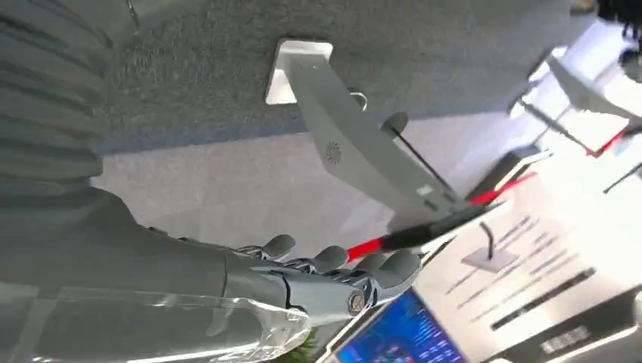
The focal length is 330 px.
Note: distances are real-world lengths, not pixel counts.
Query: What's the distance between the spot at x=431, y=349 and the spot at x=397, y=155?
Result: ~18.8ft
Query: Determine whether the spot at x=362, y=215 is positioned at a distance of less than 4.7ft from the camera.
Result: no
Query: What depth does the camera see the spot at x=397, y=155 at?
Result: Around 4.0ft.
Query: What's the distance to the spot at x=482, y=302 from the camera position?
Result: The spot at x=482, y=302 sits about 17.1ft away.
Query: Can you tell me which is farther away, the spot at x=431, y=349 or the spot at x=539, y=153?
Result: It's the spot at x=431, y=349.
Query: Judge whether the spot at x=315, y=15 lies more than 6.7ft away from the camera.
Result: no
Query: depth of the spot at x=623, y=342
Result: Somewhere near 13.0ft.
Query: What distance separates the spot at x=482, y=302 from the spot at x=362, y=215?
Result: They're about 10.5ft apart.
